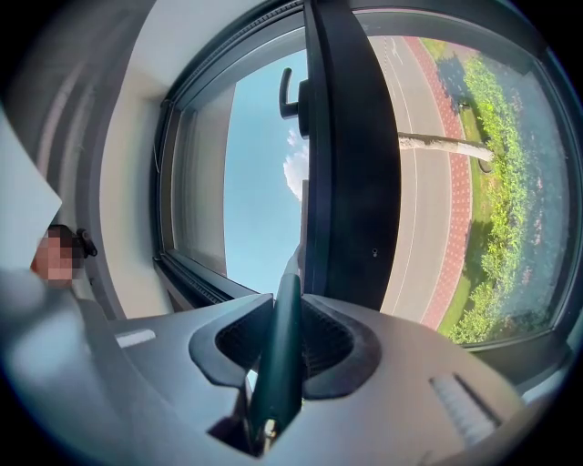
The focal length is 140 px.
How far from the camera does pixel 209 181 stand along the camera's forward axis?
541mm

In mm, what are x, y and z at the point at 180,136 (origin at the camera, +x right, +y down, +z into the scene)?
(-561, -496, 533)

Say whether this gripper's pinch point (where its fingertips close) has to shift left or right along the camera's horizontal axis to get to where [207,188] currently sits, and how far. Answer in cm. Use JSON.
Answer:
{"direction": "left", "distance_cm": 34.9}

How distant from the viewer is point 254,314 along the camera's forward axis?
7.5 centimetres

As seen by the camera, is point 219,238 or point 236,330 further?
point 219,238

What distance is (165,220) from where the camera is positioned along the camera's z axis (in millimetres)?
530

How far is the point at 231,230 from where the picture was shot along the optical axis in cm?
51.2

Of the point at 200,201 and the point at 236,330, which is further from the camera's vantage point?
the point at 200,201

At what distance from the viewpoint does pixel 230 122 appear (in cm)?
44.8

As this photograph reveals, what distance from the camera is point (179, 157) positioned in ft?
1.844

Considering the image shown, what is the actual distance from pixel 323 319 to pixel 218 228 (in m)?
0.569

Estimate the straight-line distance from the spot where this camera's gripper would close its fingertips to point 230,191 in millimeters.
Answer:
483

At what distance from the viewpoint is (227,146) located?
1.549 ft

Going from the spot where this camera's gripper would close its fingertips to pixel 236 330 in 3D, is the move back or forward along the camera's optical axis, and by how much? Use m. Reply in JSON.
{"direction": "back", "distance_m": 0.046}

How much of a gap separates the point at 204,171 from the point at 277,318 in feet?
2.224

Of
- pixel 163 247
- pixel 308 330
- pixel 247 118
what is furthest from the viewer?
pixel 163 247

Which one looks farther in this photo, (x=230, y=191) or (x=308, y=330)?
(x=230, y=191)

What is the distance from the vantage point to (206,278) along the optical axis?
0.396 metres

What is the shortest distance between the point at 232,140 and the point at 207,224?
37.1 cm

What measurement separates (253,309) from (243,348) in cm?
2.4

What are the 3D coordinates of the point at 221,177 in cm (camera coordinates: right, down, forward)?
(-26.3, -20.9, 50.4)

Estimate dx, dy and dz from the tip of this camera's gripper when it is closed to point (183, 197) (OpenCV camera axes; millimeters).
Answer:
(-552, -227, 525)

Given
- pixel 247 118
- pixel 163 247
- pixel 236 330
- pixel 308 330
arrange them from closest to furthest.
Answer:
pixel 236 330 < pixel 308 330 < pixel 247 118 < pixel 163 247

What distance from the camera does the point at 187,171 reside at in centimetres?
60.9

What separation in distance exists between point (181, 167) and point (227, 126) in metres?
0.344

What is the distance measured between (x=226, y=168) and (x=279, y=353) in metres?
0.574

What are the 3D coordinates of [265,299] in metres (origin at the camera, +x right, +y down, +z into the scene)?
(-0.016, 0.049, 0.090)
